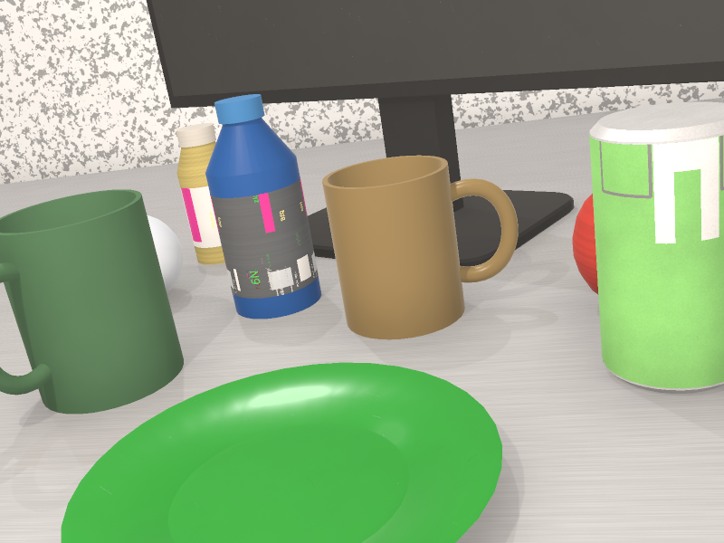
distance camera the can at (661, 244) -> Roughly 33.4 cm from the viewpoint.
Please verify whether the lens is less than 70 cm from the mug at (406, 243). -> yes
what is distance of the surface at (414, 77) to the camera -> It's roughly 60.6 cm from the lens.
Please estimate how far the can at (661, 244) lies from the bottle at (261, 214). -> ~25.3 cm
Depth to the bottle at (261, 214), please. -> About 49.8 cm from the camera.
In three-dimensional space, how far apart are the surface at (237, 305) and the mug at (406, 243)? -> Just about 14.9 cm.
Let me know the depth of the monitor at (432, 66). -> Approximately 59.2 cm.
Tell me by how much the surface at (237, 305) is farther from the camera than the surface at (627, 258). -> 18.9 cm, approximately.
